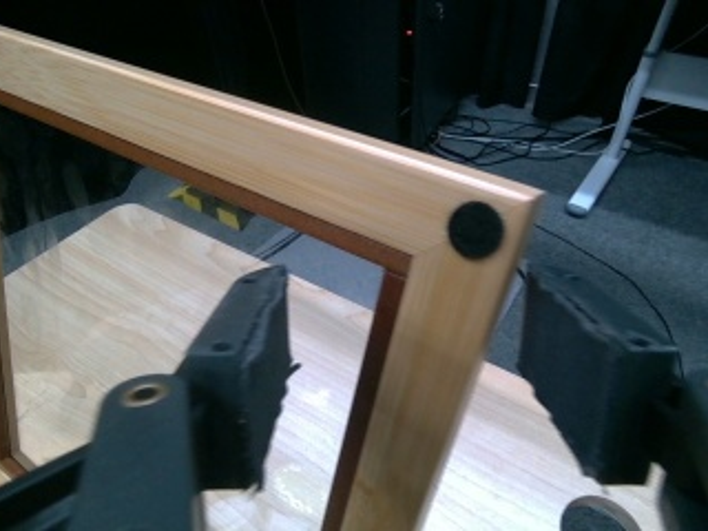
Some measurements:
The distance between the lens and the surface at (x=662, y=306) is 1.241 metres.
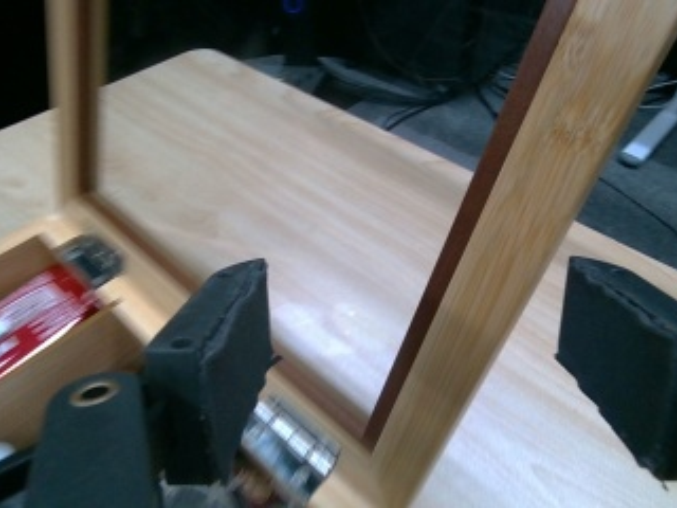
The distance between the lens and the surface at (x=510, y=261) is 0.104 metres.
